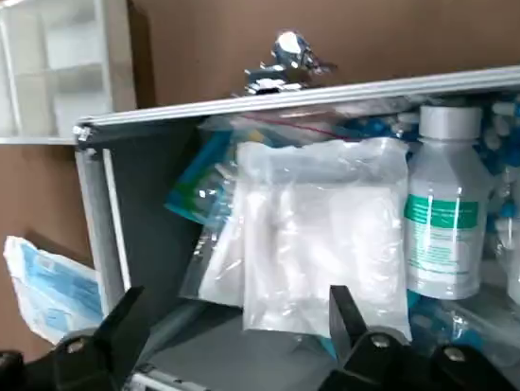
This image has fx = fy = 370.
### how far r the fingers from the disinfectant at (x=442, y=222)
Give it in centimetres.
Around 10.6 centimeters, I'd say.

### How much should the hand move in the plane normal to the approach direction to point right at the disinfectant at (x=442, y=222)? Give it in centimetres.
Move the gripper 9.9 centimeters right and 2.3 centimeters up.

